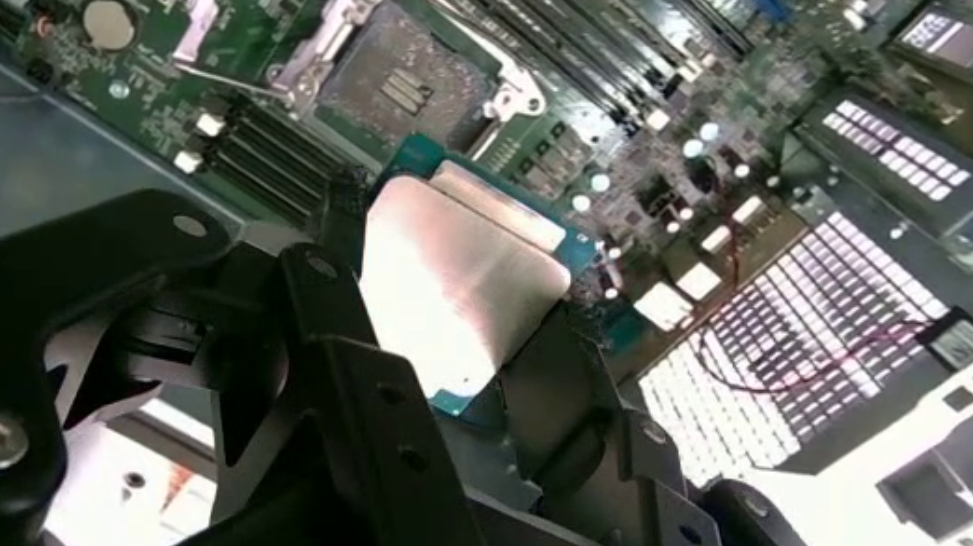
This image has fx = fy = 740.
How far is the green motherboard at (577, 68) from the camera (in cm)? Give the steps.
Physical span ≈ 34.1 cm
Endpoints: (34, 68), (914, 68)
Apparent span = 914 − 34 = 880 px
Distance = focal length × physical span ÷ apparent span = 740 × 34.1 ÷ 880 = 28.7 cm
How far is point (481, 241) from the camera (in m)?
0.140
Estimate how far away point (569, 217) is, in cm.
34.3
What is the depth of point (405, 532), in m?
0.069
